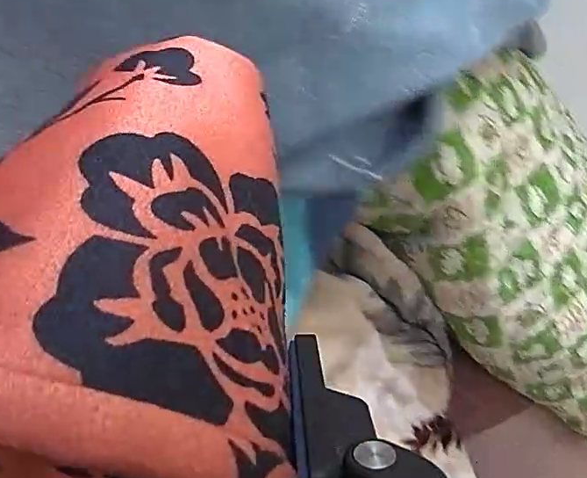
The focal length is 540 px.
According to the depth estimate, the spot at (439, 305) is 16.1 inches from the camera.
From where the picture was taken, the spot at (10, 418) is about 2.1 inches away.
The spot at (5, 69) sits 6.2 inches from the camera.
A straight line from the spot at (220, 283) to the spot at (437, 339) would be 14.8 inches long.
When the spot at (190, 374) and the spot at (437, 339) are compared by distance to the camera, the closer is the spot at (190, 374).
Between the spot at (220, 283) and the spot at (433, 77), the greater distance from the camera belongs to the spot at (433, 77).
